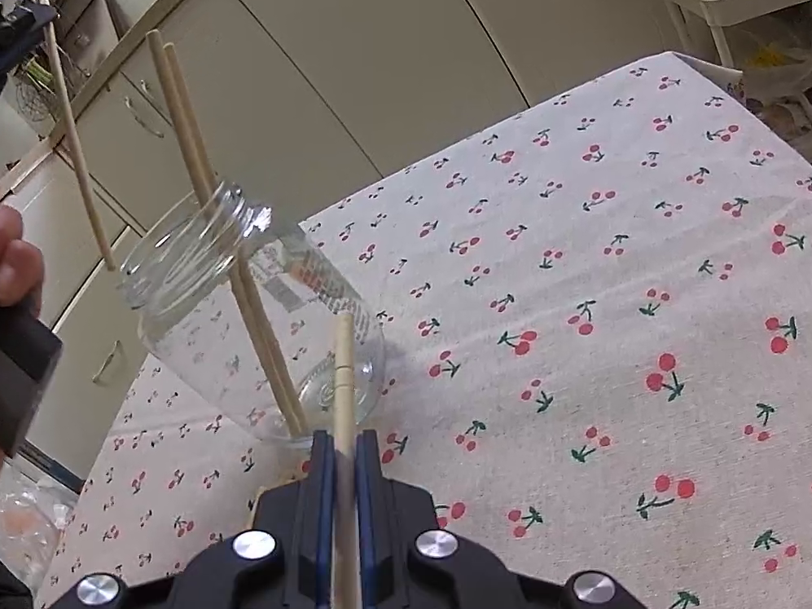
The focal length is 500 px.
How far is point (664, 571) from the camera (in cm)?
10.7
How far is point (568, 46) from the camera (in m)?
0.758
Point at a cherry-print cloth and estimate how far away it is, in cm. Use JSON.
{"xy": [660, 365], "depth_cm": 15.0}
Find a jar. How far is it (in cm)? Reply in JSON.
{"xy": [177, 270], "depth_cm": 17.5}
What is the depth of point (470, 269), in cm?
25.5
